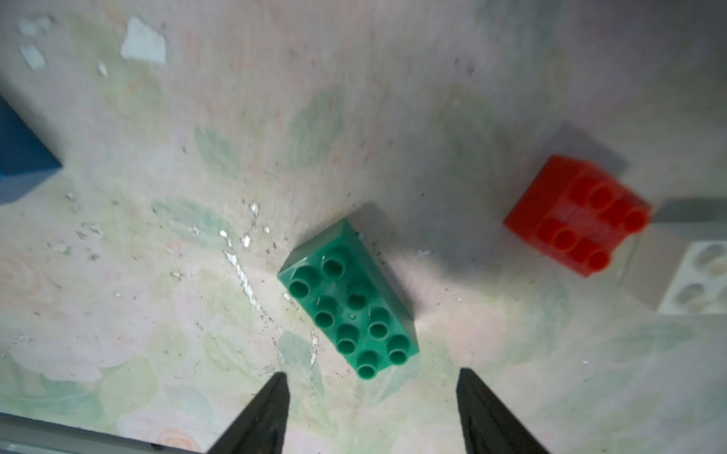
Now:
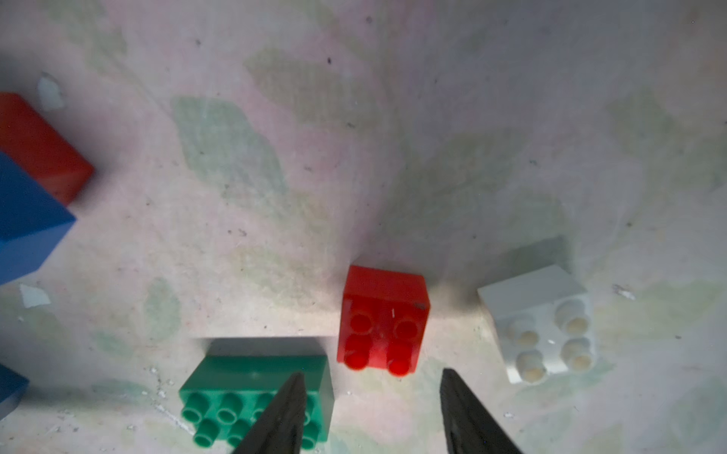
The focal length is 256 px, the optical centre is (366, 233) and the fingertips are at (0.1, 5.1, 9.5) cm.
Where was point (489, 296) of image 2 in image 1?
[665, 231]
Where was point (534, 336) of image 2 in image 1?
[719, 270]
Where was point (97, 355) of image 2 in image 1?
[189, 162]
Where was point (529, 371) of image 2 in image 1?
[691, 304]
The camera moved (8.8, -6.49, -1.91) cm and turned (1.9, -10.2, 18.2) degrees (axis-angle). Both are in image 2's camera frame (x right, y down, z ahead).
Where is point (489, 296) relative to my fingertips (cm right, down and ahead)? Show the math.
Match in image 1: (665, 231)
Lens distortion: small
With the camera's turn undone = (665, 231) rotated by (-1.9, 10.2, -18.2) degrees = (779, 113)
Disparity in x = 779 - 489 = 290 px
Pixels from centre = 779 - 366 = 413 px
Depth = (focal length * move right - pixels from centre * move ahead) / disparity = (256 * 8.8 - 413 * (-1.91)) / 290 = (2252.8 - (-788.83)) / 290 = 3041.63 / 290 = 10.5 cm
Right of the camera: about 5.0 cm
Down from the camera: about 2.4 cm
From the fingertips = (right, down, depth) - fingertips = (5.0, 2.4, 10.5) - (0.1, 5.1, 9.5) = (4.9, -2.7, 1.0) cm
If I closed now, would that point be between the fingertips? no
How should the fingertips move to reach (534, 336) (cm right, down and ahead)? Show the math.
Match in image 1: (719, 270)
Lens distortion: small
With the camera's turn undone = (719, 270) rotated by (-1.9, 10.2, -18.2) degrees = (888, 133)
Disparity in x = 888 - 534 = 354 px
Pixels from centre = 888 - 366 = 522 px
Depth = (focal length * move right - pixels from centre * move ahead) / disparity = (256 * 8.8 - 522 * (-1.91)) / 354 = (2252.8 - (-997.02)) / 354 = 3249.82 / 354 = 9.2 cm
Right of the camera: about 6.0 cm
Down from the camera: about 3.5 cm
From the fingertips = (right, down, depth) - fingertips = (6.0, 3.5, 9.2) - (0.1, 5.1, 9.5) = (5.9, -1.6, -0.3) cm
If I closed now, would that point be between the fingertips? no
